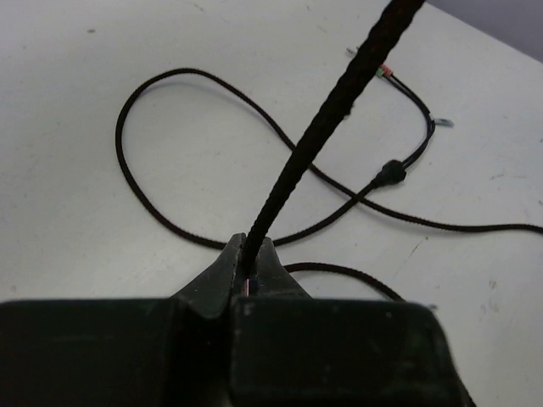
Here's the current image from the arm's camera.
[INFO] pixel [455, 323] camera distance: 19.3 cm
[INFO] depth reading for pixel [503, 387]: 17.7 cm
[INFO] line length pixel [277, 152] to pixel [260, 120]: 3.4 cm
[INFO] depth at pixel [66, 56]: 27.1 cm
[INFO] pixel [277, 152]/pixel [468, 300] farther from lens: Pixel [277, 152]
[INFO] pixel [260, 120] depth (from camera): 26.3 cm
